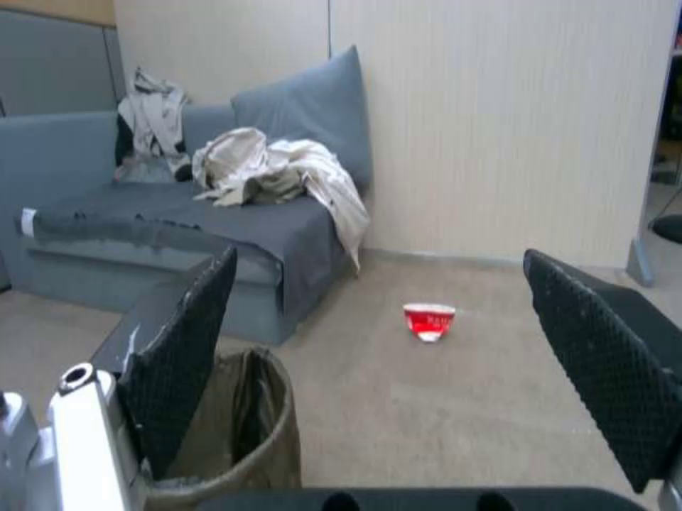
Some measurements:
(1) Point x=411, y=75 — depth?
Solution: Roughly 149.7 cm
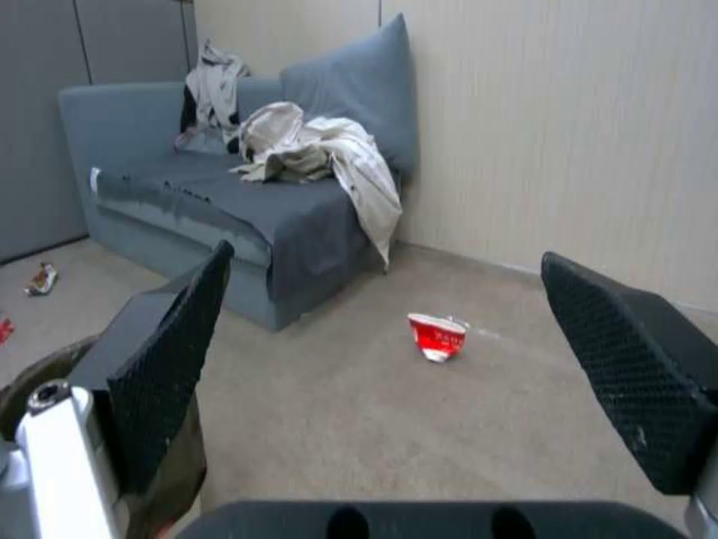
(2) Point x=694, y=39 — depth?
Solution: Roughly 100.4 cm
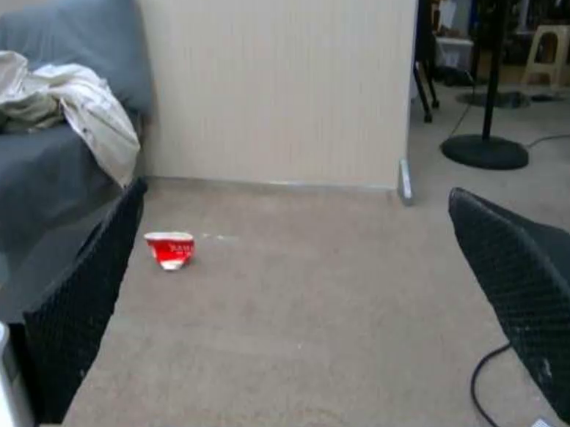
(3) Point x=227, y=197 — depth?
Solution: Roughly 148.9 cm
